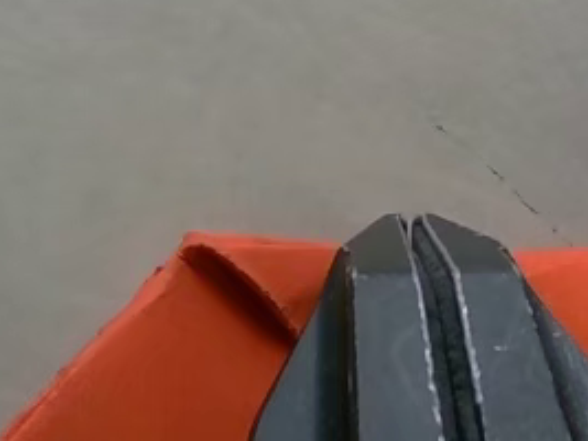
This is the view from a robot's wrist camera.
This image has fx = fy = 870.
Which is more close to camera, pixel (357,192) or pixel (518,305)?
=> pixel (518,305)
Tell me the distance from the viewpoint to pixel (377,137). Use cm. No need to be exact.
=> about 14 cm
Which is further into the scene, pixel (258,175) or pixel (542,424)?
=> pixel (258,175)
